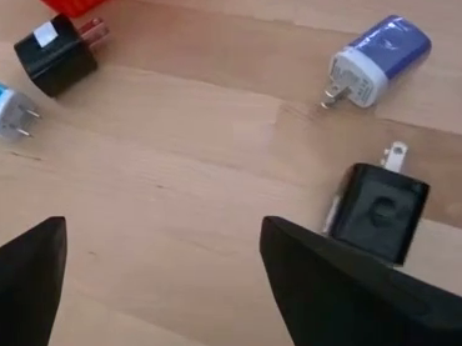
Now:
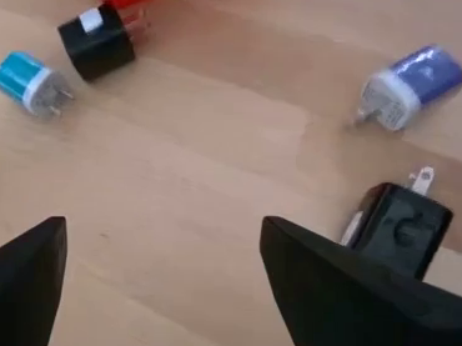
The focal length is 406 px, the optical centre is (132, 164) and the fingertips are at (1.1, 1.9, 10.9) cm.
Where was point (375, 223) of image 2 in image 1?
[350, 207]
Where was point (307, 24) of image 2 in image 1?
[267, 8]
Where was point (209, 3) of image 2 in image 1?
[165, 0]
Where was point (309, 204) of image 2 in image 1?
[288, 194]
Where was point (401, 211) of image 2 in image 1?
[375, 191]
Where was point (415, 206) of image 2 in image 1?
[388, 184]
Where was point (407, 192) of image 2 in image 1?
[380, 171]
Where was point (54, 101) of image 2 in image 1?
[21, 122]
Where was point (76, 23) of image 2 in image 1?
[31, 39]
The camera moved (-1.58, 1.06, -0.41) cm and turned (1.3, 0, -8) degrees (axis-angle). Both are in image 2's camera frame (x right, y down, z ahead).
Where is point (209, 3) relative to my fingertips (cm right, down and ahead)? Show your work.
Match in image 1: (165, 0)
Lens distortion: small
Without the rotation = (165, 0) rotated by (-1.3, 0, 8) degrees = (186, 17)
Shift in x = 186 − 209 = -23 px
Pixels from centre = 186 − 132 = 54 px
Depth = (focal length × move right − pixels from centre × move ahead) ÷ shift = (406 × (-1.58) − 54 × (-0.41)) ÷ (-23) = (-641.48 − (-22.14)) ÷ (-23) = -619.34 ÷ (-23) = 26.9 cm
Right of the camera = (x − centre x) × depth ÷ focal length = (209 − 132) × 26.9 ÷ 406 = 5.1 cm
Down from the camera = (y − centre y) × depth ÷ focal length = (3 − 164) × 26.9 ÷ 406 = -10.7 cm
From the fingertips = (right, down, depth) − fingertips = (5.1, -10.7, 26.9) − (1.1, 1.9, 10.9) = (4.0, -12.6, 16.0) cm
Would the fingertips close on that exact spot? no
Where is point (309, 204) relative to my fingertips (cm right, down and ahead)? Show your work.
Match in image 1: (288, 194)
Lens distortion: small
Without the rotation = (288, 194) rotated by (-1.3, 0, 8) degrees = (282, 225)
Shift in x = 282 − 309 = -27 px
Pixels from centre = 282 − 132 = 150 px
Depth = (focal length × move right − pixels from centre × move ahead) ÷ shift = (406 × (-1.58) − 150 × (-0.41)) ÷ (-27) = (-641.48 − (-61.5)) ÷ (-27) = -579.98 ÷ (-27) = 21.5 cm
Right of the camera = (x − centre x) × depth ÷ focal length = (309 − 132) × 21.5 ÷ 406 = 9.4 cm
Down from the camera = (y − centre y) × depth ÷ focal length = (204 − 164) × 21.5 ÷ 406 = 2.1 cm
From the fingertips = (right, down, depth) − fingertips = (9.4, 2.1, 21.5) − (1.1, 1.9, 10.9) = (8.3, 0.2, 10.6) cm
Would the fingertips close on that exact spot? no
